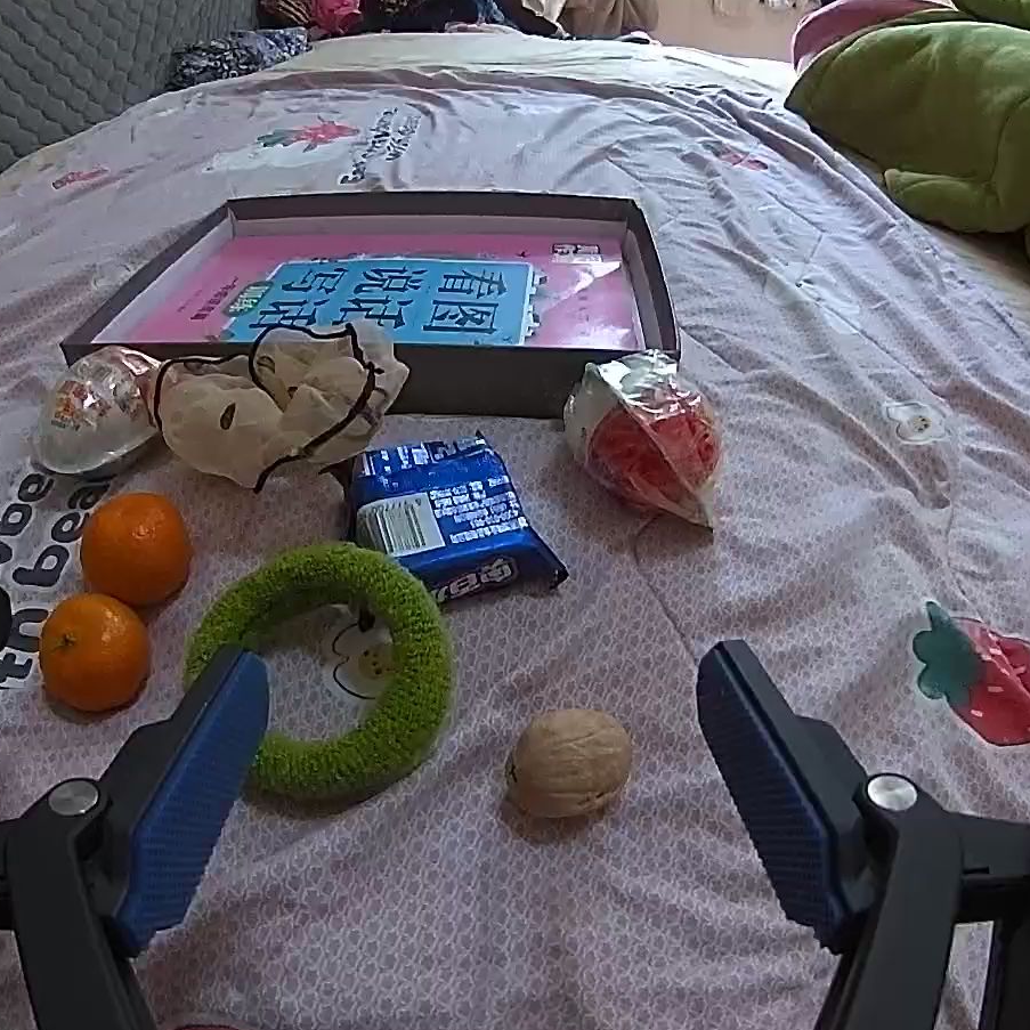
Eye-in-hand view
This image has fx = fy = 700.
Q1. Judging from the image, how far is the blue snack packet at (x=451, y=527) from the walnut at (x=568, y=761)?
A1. 3.2 in

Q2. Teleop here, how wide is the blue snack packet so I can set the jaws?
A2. 2.3 in

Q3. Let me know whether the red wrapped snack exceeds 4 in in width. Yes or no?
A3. No

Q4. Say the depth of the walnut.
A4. 6.3 in

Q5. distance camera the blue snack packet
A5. 8.5 in

